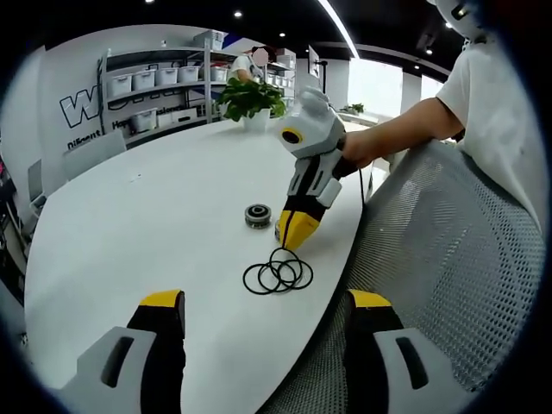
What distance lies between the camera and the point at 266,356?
129 mm

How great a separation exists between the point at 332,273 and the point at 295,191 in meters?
0.12

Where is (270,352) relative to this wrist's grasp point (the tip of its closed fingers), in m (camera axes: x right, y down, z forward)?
(-0.005, 0.074, 0.018)

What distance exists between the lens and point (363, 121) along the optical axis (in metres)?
2.87

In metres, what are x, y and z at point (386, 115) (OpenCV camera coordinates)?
(3.321, -2.765, 3.985)

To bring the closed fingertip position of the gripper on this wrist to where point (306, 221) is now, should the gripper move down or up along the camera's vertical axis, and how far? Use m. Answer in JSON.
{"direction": "up", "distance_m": 0.046}

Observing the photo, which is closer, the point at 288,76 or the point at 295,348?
the point at 295,348

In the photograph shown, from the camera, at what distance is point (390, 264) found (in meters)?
0.18

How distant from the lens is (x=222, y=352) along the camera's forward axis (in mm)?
129

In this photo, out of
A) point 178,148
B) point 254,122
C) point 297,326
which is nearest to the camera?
point 297,326

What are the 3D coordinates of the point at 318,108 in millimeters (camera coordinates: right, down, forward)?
(54, -119, 184)

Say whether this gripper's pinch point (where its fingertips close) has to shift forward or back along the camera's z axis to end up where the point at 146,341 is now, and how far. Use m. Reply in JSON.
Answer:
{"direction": "back", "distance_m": 0.068}

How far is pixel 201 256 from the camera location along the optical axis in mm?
228

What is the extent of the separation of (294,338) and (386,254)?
6.04 inches

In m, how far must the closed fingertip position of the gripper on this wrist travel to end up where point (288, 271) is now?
0.10

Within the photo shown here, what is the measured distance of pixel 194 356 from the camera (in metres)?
0.12

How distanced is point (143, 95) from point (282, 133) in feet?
8.80

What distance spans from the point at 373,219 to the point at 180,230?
1.073 feet

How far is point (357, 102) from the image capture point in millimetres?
4240

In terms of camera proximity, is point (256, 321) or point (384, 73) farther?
point (384, 73)

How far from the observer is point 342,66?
3890 millimetres

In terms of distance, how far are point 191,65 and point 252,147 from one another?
2847 mm

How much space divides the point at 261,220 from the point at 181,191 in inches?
8.64

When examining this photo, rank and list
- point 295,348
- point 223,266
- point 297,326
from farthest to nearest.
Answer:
point 223,266 → point 297,326 → point 295,348

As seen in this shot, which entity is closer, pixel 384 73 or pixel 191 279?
pixel 191 279

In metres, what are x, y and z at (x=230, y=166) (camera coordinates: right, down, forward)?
(-0.114, -0.120, 0.485)

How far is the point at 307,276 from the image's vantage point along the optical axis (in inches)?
8.22
